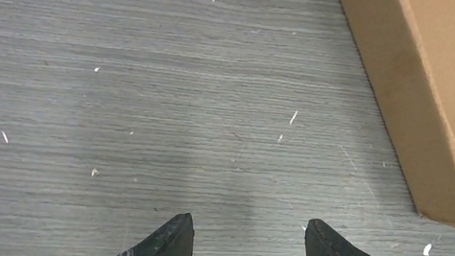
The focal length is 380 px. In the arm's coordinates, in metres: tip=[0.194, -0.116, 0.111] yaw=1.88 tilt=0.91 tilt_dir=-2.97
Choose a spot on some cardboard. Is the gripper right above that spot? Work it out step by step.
Cardboard: pixel (454, 23)
Going straight down, the gripper lands at: (220, 206)
Gap right in the image ≈ 0.170 m
Gap up in the image ≈ 0.136 m
Image right, in the arm's axes = (cos(yaw), sin(yaw)) = (cos(1.88), sin(1.88)) = (-0.304, 0.953)
Image up, in the arm's axes = (-sin(yaw), cos(yaw)) = (-0.953, -0.304)
Move = gap right × image right + gap up × image up = 0.170 × (-0.304, 0.953) + 0.136 × (-0.953, -0.304) = (-0.181, 0.121) m
Target = tip + move = (0.194, -0.116) + (-0.181, 0.121) = (0.013, 0.005) m
Length of the move = √((-0.181)² + 0.121²) = 0.218 m
Lined up (within 0.02 m)? 0.218 ≥ 0.02, so no
